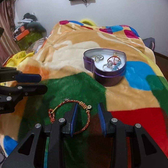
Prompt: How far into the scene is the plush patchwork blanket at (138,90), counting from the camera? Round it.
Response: 12 centimeters

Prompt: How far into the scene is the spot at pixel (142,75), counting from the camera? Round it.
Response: 15 centimeters

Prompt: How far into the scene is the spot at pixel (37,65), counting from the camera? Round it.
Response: 20 centimeters

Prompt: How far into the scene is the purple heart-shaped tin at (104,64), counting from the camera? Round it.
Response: 16 centimeters

